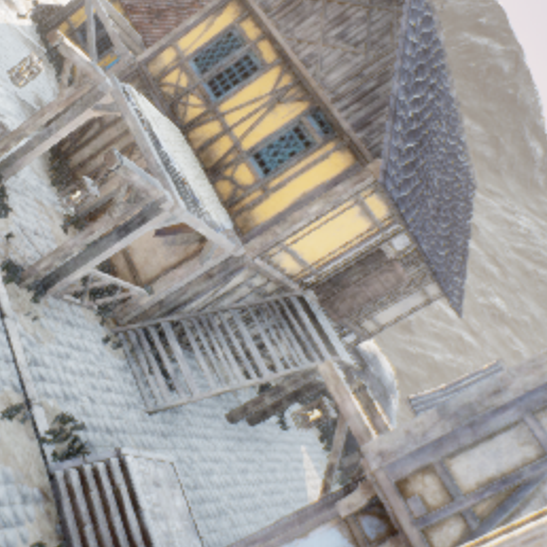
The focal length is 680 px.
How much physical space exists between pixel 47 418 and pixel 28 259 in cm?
319

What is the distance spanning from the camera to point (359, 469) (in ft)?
28.8

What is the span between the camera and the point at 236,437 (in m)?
16.8

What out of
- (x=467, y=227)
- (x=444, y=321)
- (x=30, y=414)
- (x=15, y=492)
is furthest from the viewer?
(x=444, y=321)

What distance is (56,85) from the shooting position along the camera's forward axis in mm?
19204

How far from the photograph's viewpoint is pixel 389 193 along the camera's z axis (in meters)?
12.9

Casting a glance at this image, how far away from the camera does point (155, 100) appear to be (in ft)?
50.4

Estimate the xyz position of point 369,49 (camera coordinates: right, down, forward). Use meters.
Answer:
(1.84, -4.50, 13.69)

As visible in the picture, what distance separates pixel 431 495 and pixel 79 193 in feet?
18.6

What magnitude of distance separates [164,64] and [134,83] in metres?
0.88

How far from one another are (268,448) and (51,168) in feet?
29.6

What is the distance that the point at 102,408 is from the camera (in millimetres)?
11601

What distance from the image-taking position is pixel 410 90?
13605 mm

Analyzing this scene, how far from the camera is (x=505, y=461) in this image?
7.04 metres

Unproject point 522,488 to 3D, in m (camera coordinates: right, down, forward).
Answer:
(2.03, 1.77, 6.91)

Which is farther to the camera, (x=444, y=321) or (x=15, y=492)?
(x=444, y=321)

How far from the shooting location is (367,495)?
7469 mm

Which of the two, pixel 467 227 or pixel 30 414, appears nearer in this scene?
pixel 30 414

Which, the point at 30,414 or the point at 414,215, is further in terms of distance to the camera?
the point at 414,215

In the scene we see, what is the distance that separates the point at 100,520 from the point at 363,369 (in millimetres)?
17518

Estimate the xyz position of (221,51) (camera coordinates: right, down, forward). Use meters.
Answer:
(-1.19, -5.10, 15.08)

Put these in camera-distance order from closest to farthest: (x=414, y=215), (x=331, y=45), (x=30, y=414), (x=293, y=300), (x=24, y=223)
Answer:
(x=30, y=414) → (x=24, y=223) → (x=331, y=45) → (x=414, y=215) → (x=293, y=300)

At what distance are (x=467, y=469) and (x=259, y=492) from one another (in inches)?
390
